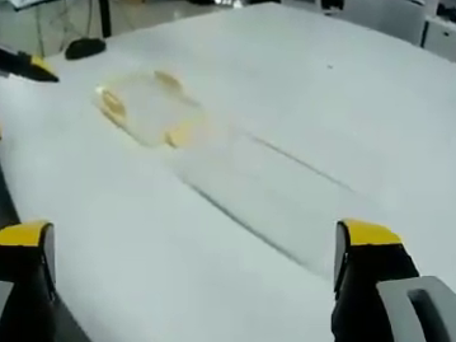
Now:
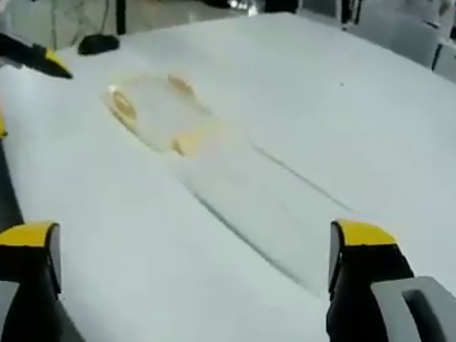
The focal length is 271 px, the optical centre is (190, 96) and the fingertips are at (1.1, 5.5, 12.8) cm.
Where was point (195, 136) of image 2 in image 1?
[185, 128]
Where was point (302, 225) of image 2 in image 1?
[303, 208]
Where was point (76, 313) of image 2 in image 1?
[81, 314]
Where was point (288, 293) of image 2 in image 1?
[293, 276]
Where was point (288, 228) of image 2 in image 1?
[289, 212]
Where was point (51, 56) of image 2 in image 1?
[37, 62]
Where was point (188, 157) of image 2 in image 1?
[181, 149]
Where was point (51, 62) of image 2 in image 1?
[37, 68]
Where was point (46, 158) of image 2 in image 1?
[40, 161]
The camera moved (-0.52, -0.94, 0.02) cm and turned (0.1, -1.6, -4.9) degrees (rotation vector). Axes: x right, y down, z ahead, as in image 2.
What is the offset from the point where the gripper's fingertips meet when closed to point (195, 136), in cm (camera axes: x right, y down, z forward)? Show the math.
Same point in image 1: (185, 128)
Lens distortion: small
With the camera's turn undone = (185, 128) rotated by (-0.1, 1.6, 4.9) degrees = (190, 128)
Parallax in y = 128 - 136 = -8 px, too small to triangulate
Estimated depth ≈ 34.5 cm
Right of the camera = (x - centre x) * depth / focal length = (195 - 190) * 34.5 / 271 = 0.6 cm
Down from the camera = (y - centre y) * depth / focal length = (136 - 96) * 34.5 / 271 = 5.1 cm
From the fingertips = (right, down, depth) - fingertips = (0.6, 5.1, 34.5) - (1.1, 5.5, 12.8) = (-0.5, -0.4, 21.7) cm
Is that point where the fingertips would close? no
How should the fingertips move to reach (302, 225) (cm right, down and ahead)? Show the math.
Same point in image 1: (303, 208)
Lens distortion: too large to triangulate
Estimated depth ≈ 22.7 cm
Right of the camera ≈ 11.0 cm
Down from the camera ≈ 12.7 cm
From the fingertips = (right, down, depth) - fingertips = (11.0, 12.7, 22.7) - (1.1, 5.5, 12.8) = (9.9, 7.2, 9.9) cm
Is that point where the fingertips would close? no
